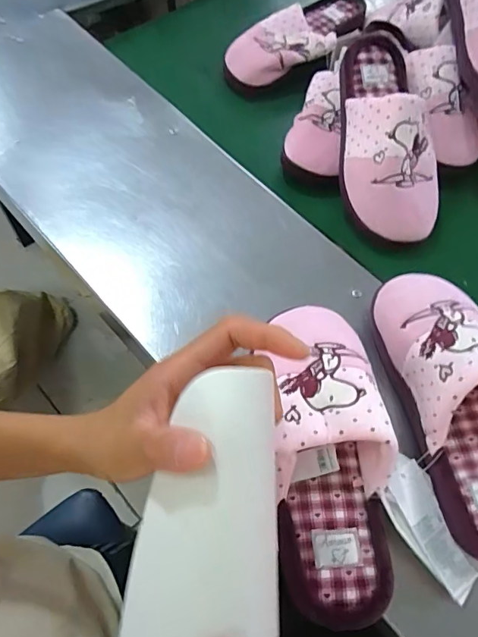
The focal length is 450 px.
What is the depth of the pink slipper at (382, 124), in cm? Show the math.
Edge pixels: (388, 34), (388, 242)
Real size parallel to the image plane ≈ 23.3 cm
Size in pixels = 242 - 34 = 208 px
Depth = focal length · real size / size in pixels = 450 · 23.3 / 208 = 50.4 cm
